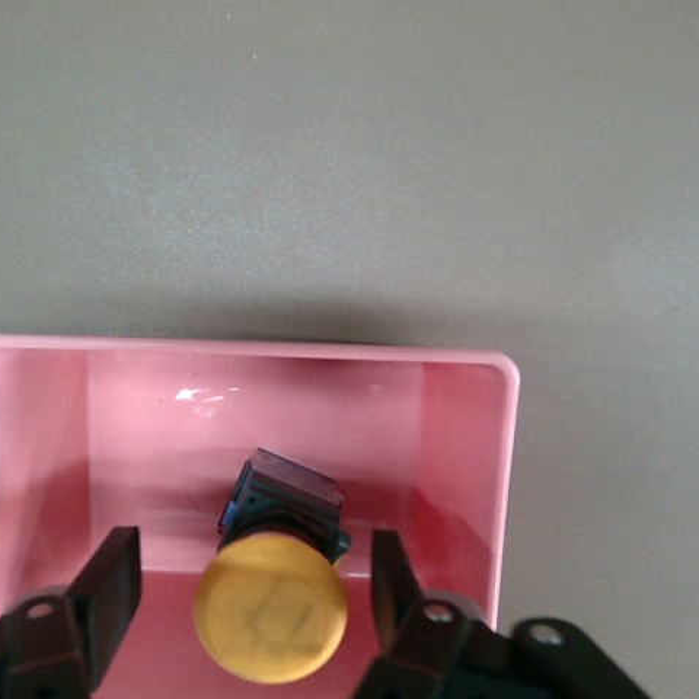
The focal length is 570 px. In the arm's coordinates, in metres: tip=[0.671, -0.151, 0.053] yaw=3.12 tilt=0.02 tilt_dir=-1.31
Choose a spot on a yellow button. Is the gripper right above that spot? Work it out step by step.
Yellow button: at (271, 610)
Where the gripper would land: (259, 556)
Error right in the picture ≈ 0.005 m
Error up in the picture ≈ -0.001 m
Picture right, in the arm's axes = (cos(yaw), sin(yaw)) = (cos(3.12), sin(3.12)) = (-1.000, 0.022)
Picture up, in the arm's axes = (-sin(yaw), cos(yaw)) = (-0.022, -1.000)
Move = error right * picture right + error up * picture up = 0.005 * (-1.000, 0.022) + (-0.001) * (-0.022, -1.000) = (-0.005, 0.001) m
Target = tip + move = (0.671, -0.151) + (-0.005, 0.001) = (0.666, -0.150) m
Distance to move = sqrt((-0.005)^2 + 0.001^2) = 0.005 m
Lined up (within 0.02 m)? 0.005 < 0.02, so yes
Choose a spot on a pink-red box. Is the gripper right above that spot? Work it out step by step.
Pink-red box: at (16, 437)
Where the gripper would land: (259, 556)
Error right in the picture ≈ -0.072 m
Error up in the picture ≈ 0.034 m
Picture right, in the arm's axes = (cos(yaw), sin(yaw)) = (cos(3.12), sin(3.12)) = (-1.000, 0.022)
Picture up, in the arm's axes = (-sin(yaw), cos(yaw)) = (-0.022, -1.000)
Move = error right * picture right + error up * picture up = -0.072 * (-1.000, 0.022) + 0.034 * (-0.022, -1.000) = (0.071, -0.036) m
Target = tip + move = (0.671, -0.151) + (0.071, -0.036) = (0.742, -0.187) m
Distance to move = sqrt(0.071^2 + (-0.036)^2) = 0.080 m
Lined up (within 0.02 m)? 0.080 >= 0.02, so no
